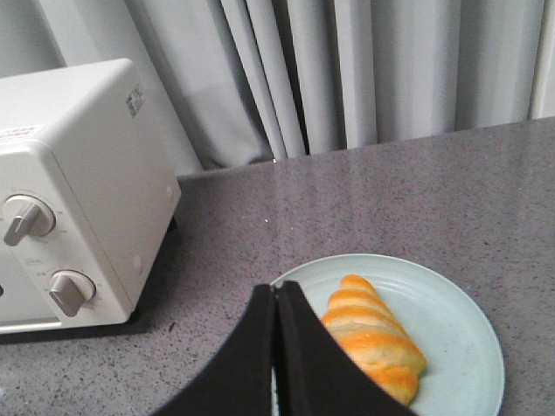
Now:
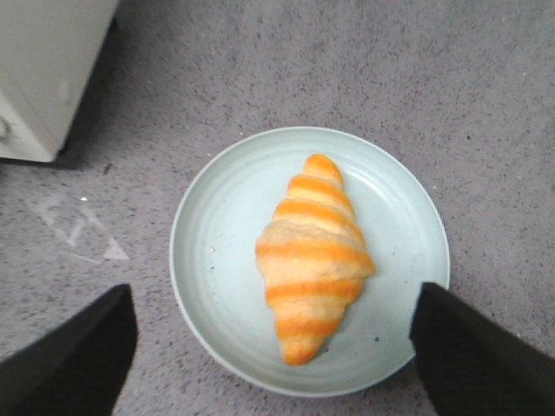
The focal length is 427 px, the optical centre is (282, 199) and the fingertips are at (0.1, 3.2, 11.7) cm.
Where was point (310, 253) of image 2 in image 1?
[354, 345]
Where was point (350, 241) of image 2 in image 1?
[390, 330]
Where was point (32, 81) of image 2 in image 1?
[115, 252]
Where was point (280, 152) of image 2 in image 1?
[317, 281]
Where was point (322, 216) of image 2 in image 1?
[359, 313]
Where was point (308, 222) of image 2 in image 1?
[348, 321]
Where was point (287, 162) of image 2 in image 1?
[325, 288]
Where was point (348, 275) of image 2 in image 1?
[396, 361]
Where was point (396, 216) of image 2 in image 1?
[438, 317]
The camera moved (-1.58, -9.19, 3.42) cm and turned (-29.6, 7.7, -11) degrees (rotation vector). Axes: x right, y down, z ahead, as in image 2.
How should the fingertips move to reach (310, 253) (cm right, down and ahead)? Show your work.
In image 1: (354, 345)
Lens distortion: small
Without the rotation = (354, 345) rotated by (29.6, -7.7, 11) degrees = (287, 124)
Disparity in y = 124 - 253 = -129 px
Pixels from centre = 124 - 199 = -75 px
Depth = (focal length * move down - pixels from centre * move ahead) / disparity = (427 * (-9.19) - (-75) * 3.42) / (-129) = (-3924.13 - (-256.5)) / (-129) = -3667.63 / (-129) = 28.4 cm
Right of the camera = (x - centre x) * depth / focal length = (310 - 282) * 28.4 / 427 = 1.9 cm
Down from the camera = (y - centre y) * depth / focal length = (253 - 199) * 28.4 / 427 = 3.6 cm
Offset = (right, down, depth) - fingertips = (1.9, 3.6, 28.4) - (0.1, 3.2, 11.7) = (1.8, 0.4, 16.7) cm
Between the fingers? no
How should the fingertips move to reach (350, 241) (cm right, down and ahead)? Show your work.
In image 1: (390, 330)
Lens distortion: small
Without the rotation = (390, 330) rotated by (29.6, -7.7, 11) degrees = (323, 117)
Disparity in y = 117 - 241 = -124 px
Pixels from centre = 117 - 199 = -82 px
Depth = (focal length * move down - pixels from centre * move ahead) / disparity = (427 * (-9.19) - (-82) * 3.42) / (-124) = (-3924.13 - (-280.44)) / (-124) = -3643.69 / (-124) = 29.4 cm
Right of the camera = (x - centre x) * depth / focal length = (350 - 282) * 29.4 / 427 = 4.7 cm
Down from the camera = (y - centre y) * depth / focal length = (241 - 199) * 29.4 / 427 = 2.9 cm
Offset = (right, down, depth) - fingertips = (4.7, 2.9, 29.4) - (0.1, 3.2, 11.7) = (4.6, -0.3, 17.7) cm
Between the fingers? no
